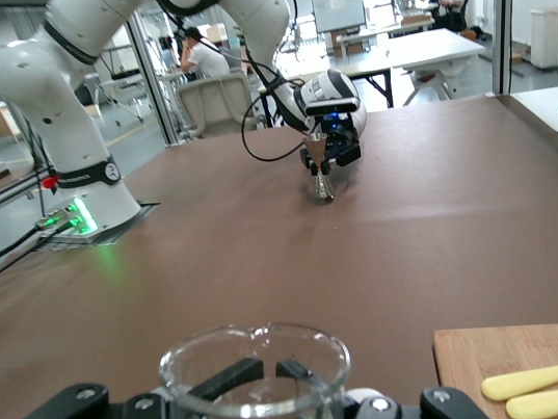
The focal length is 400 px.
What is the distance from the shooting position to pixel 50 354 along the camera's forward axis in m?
0.56

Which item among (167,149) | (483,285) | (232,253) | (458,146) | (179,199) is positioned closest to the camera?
(483,285)

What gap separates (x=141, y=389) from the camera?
0.46 meters

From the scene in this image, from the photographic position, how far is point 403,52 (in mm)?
2665

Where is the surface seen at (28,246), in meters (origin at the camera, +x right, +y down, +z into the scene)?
(-0.566, 0.085, 0.933)

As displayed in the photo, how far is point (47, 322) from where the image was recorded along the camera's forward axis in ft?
2.07

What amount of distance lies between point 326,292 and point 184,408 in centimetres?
45.4

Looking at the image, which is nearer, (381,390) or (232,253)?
(381,390)

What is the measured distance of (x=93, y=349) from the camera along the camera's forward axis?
1.796 feet

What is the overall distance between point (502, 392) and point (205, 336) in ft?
0.94

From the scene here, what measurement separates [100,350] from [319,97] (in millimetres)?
607

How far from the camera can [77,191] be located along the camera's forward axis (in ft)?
2.85

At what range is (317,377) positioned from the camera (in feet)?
0.39

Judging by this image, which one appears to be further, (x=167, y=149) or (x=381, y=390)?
(x=167, y=149)

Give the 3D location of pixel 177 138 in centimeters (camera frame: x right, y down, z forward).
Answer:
(-38.9, -27.1, 158.0)

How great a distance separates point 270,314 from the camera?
0.53 metres

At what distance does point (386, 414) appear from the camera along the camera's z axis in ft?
0.34

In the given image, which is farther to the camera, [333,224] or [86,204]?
[86,204]

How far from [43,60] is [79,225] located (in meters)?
0.33

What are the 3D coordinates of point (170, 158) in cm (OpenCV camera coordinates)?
(-36.0, -17.0, 137.4)

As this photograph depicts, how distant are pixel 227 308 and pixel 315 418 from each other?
0.48m

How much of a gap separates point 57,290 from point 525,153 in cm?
94.0

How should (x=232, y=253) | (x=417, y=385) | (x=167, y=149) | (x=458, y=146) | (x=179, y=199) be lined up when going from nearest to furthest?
(x=417, y=385) < (x=232, y=253) < (x=458, y=146) < (x=179, y=199) < (x=167, y=149)
